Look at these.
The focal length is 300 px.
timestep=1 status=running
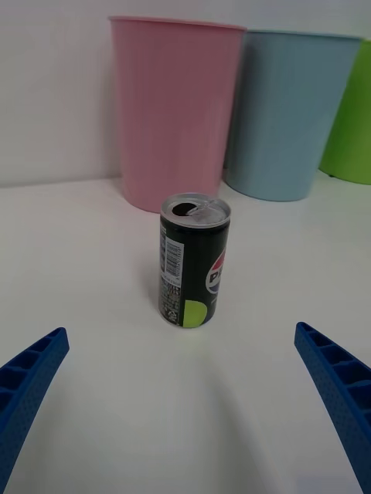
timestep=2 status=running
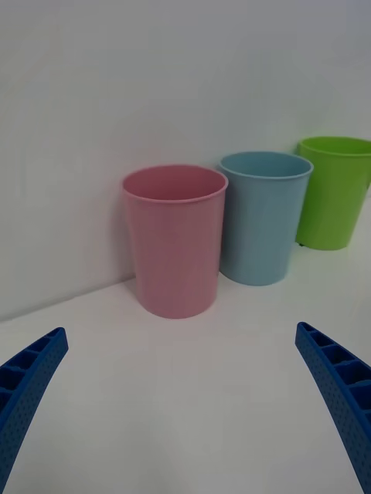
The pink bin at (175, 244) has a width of 145 mm.
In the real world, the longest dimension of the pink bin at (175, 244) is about 265 mm.
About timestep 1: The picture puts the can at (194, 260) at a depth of 219 mm.
